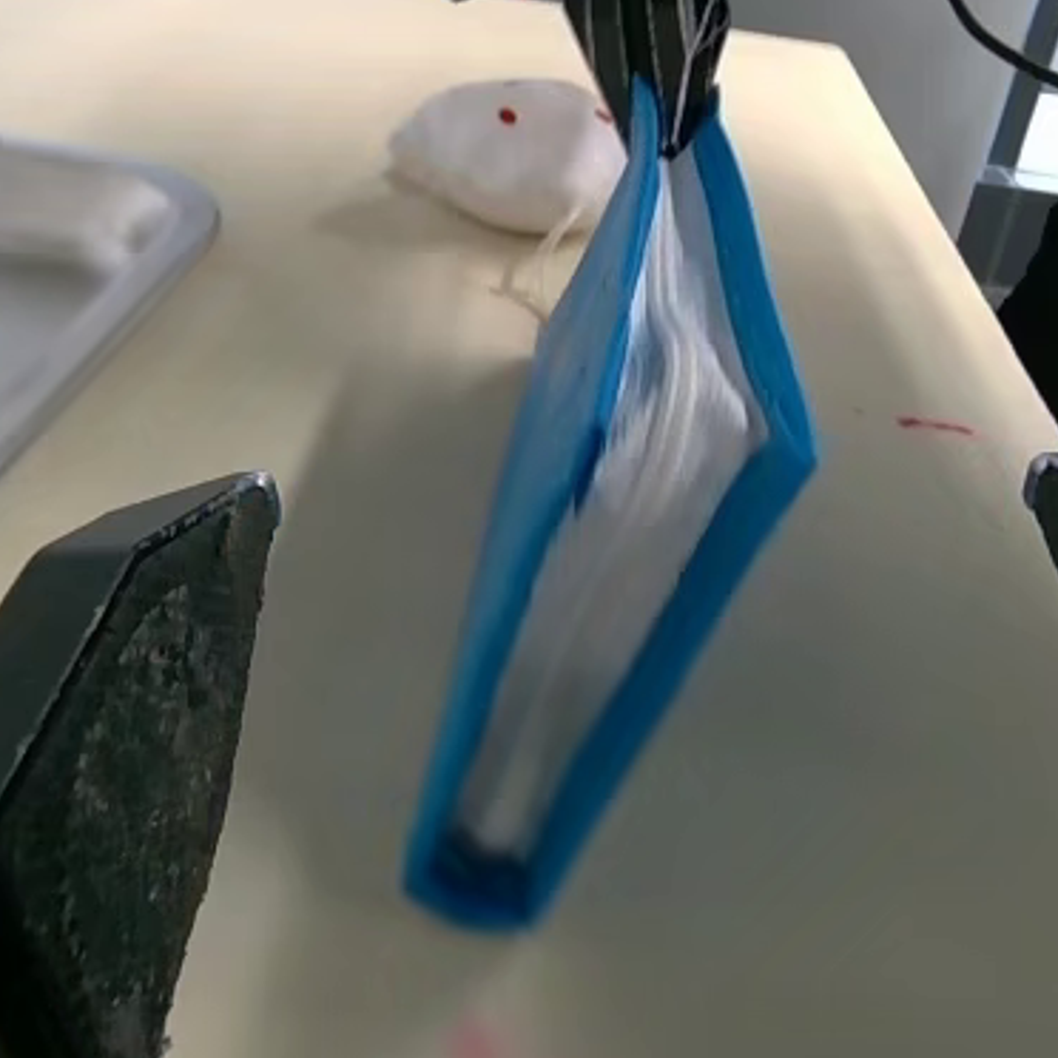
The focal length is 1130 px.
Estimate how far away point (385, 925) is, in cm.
15.3
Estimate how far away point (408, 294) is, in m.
0.323
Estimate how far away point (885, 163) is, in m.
0.500
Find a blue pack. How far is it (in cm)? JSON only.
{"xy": [658, 459], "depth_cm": 13.2}
